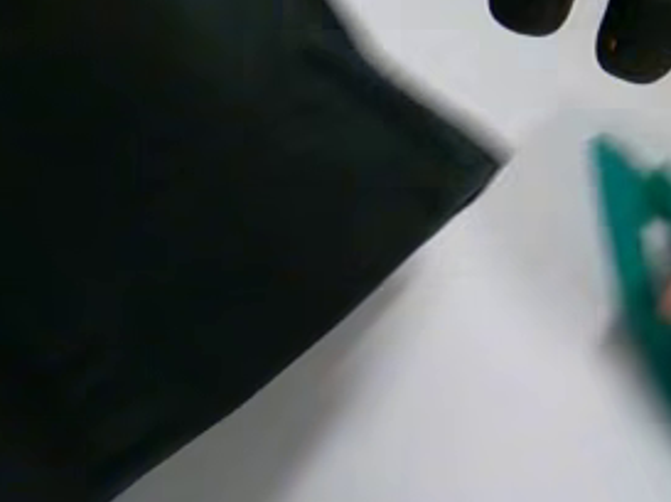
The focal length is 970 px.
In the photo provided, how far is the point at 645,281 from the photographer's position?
0.373 meters

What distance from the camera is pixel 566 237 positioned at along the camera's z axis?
1.215ft

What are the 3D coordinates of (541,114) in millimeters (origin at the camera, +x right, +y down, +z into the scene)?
(89, -59, 436)

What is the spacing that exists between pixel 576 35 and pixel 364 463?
371mm

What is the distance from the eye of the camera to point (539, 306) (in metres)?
0.327

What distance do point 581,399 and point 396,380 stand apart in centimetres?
7.6

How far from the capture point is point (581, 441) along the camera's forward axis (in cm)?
29.1

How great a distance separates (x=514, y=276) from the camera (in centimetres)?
33.1

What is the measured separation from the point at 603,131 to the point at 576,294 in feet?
0.466

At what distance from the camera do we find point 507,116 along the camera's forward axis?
41.3 cm

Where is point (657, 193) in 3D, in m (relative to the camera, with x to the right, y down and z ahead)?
(0.136, -0.024, 0.428)

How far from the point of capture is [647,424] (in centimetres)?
31.9

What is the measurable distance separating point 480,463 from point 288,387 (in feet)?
0.194

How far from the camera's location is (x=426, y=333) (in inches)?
11.05

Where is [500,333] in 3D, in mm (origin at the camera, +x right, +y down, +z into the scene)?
(50, 26, 303)

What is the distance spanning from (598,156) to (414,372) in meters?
0.206

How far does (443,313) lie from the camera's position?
292 mm
